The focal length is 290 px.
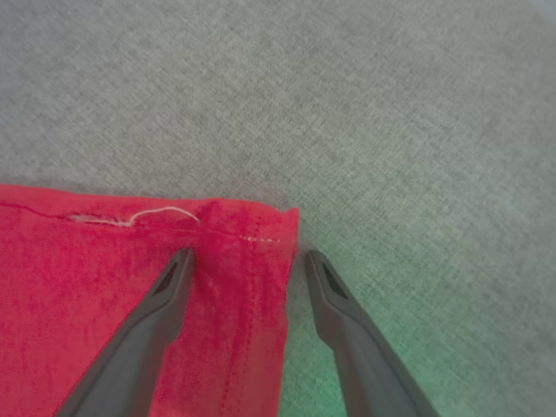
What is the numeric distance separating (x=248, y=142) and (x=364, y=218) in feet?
0.18

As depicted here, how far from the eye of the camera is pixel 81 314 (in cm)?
9.5

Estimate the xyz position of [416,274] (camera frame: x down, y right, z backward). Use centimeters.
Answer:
(2.5, 5.3, -11.8)

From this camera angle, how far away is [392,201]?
0.12 metres

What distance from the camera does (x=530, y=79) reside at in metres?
0.13

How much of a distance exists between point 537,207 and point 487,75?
5.9 centimetres

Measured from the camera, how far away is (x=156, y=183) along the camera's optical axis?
0.375 ft

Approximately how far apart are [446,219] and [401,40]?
79mm

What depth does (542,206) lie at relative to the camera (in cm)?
12.5

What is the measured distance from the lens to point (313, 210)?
0.12 m

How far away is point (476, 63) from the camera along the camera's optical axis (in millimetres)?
133

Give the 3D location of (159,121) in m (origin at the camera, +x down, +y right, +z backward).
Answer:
(-0.037, -0.050, -0.117)

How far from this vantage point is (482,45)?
134 millimetres

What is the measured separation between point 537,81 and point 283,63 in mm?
111

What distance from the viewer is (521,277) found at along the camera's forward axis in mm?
119

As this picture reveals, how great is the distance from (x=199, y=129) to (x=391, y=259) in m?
0.09

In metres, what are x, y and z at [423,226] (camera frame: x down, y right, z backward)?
(0.007, 0.057, -0.122)
